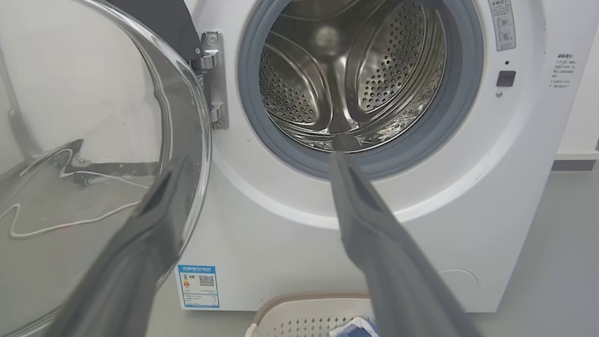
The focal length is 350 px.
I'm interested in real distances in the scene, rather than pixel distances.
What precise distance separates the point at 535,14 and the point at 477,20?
72 mm

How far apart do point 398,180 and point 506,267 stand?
26.9 cm

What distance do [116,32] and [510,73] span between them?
50.2cm

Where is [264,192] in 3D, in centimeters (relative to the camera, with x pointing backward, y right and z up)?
(-57.6, -5.8, -3.9)

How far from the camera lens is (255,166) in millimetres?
554

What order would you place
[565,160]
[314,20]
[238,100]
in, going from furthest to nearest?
1. [565,160]
2. [314,20]
3. [238,100]

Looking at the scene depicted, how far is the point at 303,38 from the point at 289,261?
0.512 meters

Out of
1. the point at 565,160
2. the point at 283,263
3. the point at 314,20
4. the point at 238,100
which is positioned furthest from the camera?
the point at 565,160

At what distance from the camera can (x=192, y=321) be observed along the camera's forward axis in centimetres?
70.2

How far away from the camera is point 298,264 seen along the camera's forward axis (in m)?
0.631

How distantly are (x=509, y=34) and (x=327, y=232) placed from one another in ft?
1.295

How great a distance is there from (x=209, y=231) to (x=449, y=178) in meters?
0.402

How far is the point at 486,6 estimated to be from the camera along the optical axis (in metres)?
0.449

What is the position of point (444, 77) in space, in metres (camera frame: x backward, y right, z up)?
(-0.512, 0.212, 0.134)

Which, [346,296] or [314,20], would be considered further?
[314,20]

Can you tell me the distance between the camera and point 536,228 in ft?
3.169

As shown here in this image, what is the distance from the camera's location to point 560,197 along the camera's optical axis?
111.6cm

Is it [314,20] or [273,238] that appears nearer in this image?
[273,238]

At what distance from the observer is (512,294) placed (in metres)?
0.782

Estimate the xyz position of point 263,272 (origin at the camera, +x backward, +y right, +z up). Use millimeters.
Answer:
(-640, -67, -188)

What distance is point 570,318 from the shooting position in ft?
2.393

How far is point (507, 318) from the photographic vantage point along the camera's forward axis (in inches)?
28.72

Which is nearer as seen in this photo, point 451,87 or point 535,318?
point 451,87
